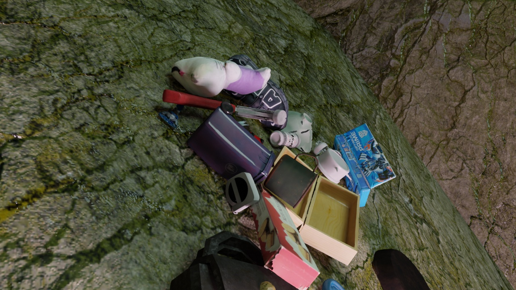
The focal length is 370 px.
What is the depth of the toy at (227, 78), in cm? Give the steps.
Opposite edges: (171, 71), (266, 84)
True size ~ 21.9 cm
Size in the image = sqrt((266 - 171)**2 + (84 - 71)**2) = 96 px
Distance = focal length * true size / size in the image = 370 * 21.9 / 96 = 84.4 cm
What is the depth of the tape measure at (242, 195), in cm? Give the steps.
Opposite edges: (232, 176), (247, 207)
True size ~ 6.4 cm
Size in the image = sqrt((247 - 232)**2 + (207 - 176)**2) = 34 px
Distance = focal length * true size / size in the image = 370 * 6.4 / 34 = 69.6 cm
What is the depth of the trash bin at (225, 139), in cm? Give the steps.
Opposite edges: (202, 122), (263, 179)
True size ~ 16.7 cm
Size in the image = sqrt((263 - 202)**2 + (179 - 122)**2) = 83 px
Distance = focal length * true size / size in the image = 370 * 16.7 / 83 = 74.4 cm
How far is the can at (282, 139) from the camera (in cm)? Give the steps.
Opposite edges: (269, 137), (300, 141)
True size ~ 8.5 cm
Size in the image = sqrt((300 - 269)**2 + (141 - 137)**2) = 31 px
Distance = focal length * true size / size in the image = 370 * 8.5 / 31 = 101.5 cm
